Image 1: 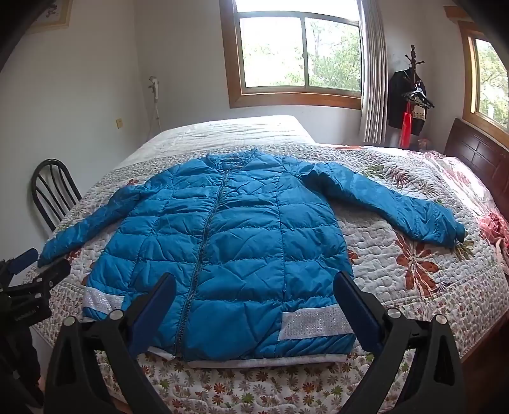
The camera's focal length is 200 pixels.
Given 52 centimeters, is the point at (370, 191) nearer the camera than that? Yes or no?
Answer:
yes
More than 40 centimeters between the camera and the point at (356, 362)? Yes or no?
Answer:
no
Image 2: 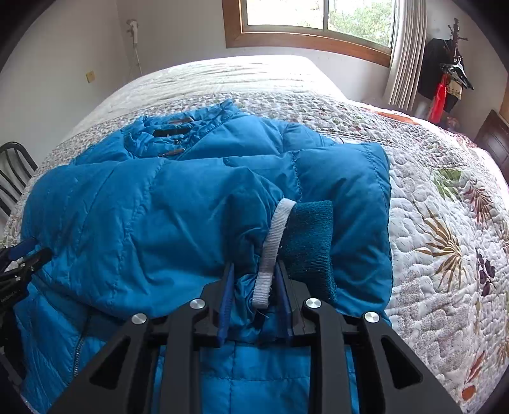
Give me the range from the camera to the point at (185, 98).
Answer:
approx. 35.8 centimeters
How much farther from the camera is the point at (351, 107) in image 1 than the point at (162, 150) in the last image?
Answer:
151.4 centimeters
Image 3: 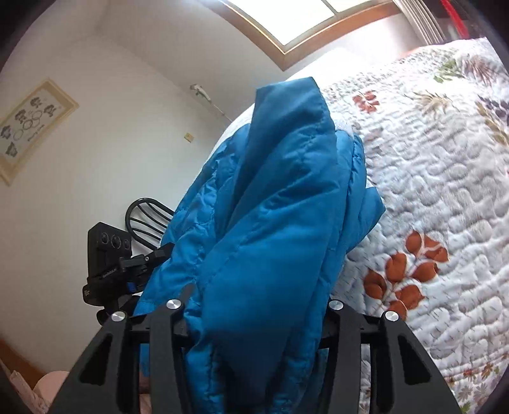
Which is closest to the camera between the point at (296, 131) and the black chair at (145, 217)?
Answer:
the point at (296, 131)
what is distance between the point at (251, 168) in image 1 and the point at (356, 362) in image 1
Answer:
approx. 49.5 centimeters
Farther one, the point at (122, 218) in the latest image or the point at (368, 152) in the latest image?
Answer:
the point at (122, 218) in the latest image
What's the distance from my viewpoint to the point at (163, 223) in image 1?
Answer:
approx. 36.2 centimeters
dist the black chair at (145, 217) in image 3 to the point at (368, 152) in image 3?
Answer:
approx. 140.6 centimeters
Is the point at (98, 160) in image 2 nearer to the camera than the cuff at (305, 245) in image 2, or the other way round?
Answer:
the cuff at (305, 245) in image 2
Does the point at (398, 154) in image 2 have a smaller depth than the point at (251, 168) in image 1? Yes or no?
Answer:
yes
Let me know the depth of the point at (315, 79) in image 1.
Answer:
approx. 165.8 centimeters
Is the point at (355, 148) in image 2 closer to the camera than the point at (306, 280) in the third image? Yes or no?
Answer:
no
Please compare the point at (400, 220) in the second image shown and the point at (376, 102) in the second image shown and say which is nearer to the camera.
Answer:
the point at (400, 220) in the second image shown
